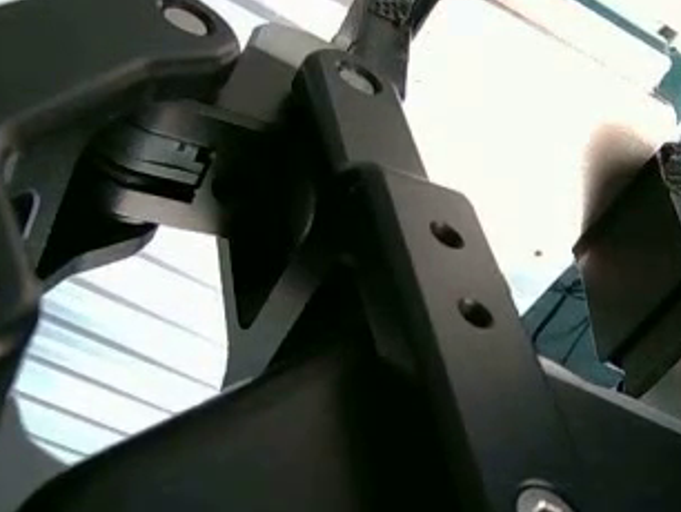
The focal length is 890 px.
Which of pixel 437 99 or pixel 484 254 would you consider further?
pixel 437 99

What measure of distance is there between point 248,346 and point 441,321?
0.128 feet

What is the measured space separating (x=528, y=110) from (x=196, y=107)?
0.060 metres

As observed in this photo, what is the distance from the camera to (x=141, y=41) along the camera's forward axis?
104 millimetres

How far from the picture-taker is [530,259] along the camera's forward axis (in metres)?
0.158

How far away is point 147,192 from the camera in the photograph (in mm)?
115

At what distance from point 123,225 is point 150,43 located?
2.4 centimetres

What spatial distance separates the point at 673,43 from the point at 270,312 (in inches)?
11.71

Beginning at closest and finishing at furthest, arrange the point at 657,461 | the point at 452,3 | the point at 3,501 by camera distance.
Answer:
1. the point at 3,501
2. the point at 657,461
3. the point at 452,3

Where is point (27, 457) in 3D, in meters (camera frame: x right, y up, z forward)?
(-0.025, -0.016, 0.073)

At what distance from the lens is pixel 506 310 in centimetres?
8.8

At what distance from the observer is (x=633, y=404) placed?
0.323ft

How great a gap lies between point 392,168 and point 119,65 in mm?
31

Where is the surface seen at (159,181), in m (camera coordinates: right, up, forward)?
(-0.023, 0.009, 0.116)

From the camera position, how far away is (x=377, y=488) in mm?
74

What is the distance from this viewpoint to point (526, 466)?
0.234ft

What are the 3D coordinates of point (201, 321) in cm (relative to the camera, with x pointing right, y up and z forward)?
(-7.6, -3.7, 50.2)

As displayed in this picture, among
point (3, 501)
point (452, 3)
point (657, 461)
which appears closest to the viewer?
point (3, 501)

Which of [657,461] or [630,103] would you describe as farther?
[630,103]

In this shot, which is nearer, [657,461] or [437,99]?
[657,461]

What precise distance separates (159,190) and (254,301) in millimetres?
18

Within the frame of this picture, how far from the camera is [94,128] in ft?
0.324

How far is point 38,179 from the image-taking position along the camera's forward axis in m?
0.092
